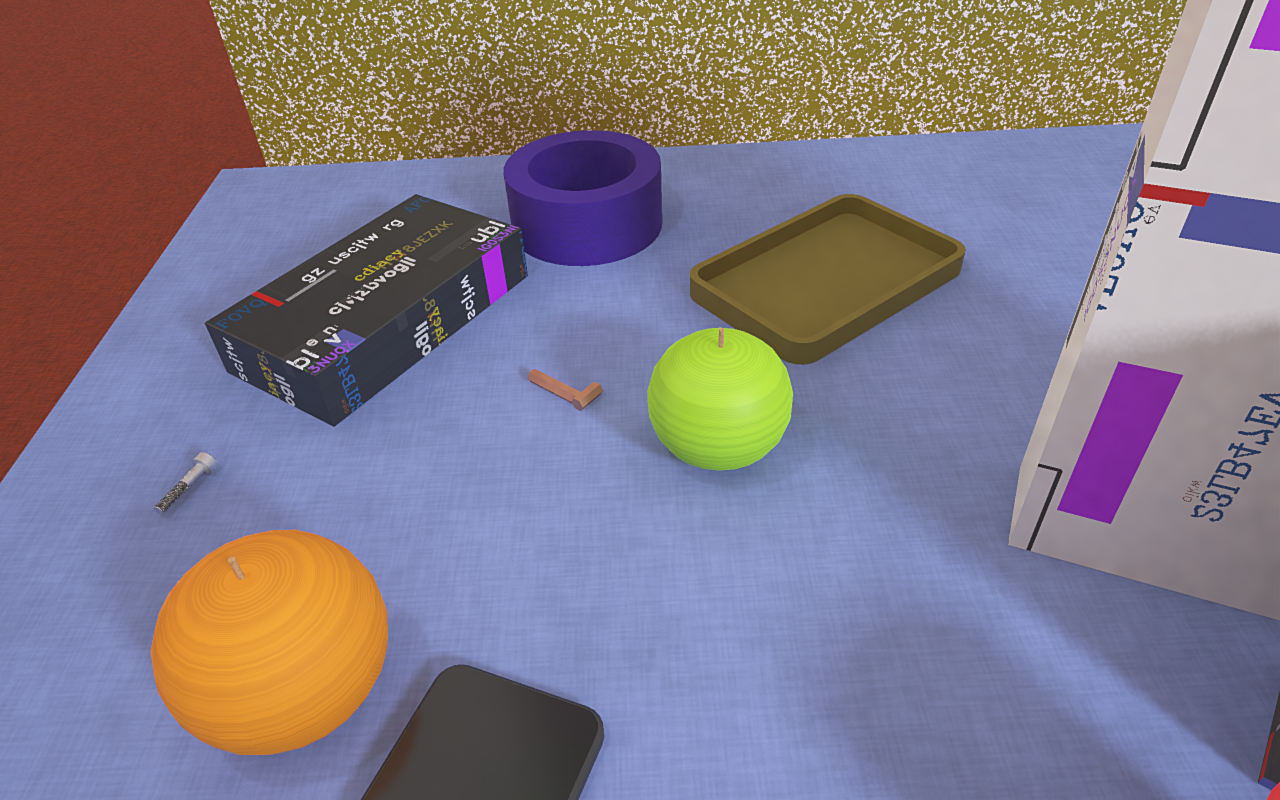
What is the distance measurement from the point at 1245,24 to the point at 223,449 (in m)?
0.478

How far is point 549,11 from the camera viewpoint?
2.507 feet

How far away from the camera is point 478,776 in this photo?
326 millimetres

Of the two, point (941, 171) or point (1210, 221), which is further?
point (941, 171)

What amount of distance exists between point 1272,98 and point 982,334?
27.5cm

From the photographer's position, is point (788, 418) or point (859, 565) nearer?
point (859, 565)

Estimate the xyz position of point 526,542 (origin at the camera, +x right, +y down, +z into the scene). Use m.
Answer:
(-0.054, 0.068, 0.419)

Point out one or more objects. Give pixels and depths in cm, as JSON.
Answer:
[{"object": "bolt", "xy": [187, 481], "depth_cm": 44.8}]

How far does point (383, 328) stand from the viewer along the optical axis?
0.492 meters

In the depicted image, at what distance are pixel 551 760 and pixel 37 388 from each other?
6.639ft

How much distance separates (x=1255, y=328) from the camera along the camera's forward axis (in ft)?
0.980

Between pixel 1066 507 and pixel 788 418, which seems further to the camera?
pixel 788 418

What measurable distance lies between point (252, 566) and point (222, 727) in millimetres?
55

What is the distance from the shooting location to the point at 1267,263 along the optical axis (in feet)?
0.933

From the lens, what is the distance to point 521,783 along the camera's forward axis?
1.061 feet

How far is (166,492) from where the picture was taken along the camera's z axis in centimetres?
45.4

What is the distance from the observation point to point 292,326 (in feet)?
1.620

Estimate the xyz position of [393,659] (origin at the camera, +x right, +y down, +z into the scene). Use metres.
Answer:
(-0.105, 0.111, 0.374)
